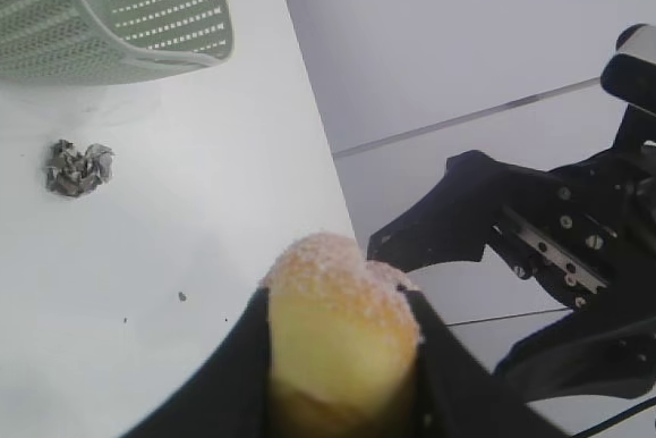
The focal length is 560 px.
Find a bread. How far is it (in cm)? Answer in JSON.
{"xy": [343, 328], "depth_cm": 9.2}
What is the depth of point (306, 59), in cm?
90.3
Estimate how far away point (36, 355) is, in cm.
29.0
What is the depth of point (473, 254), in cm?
25.6
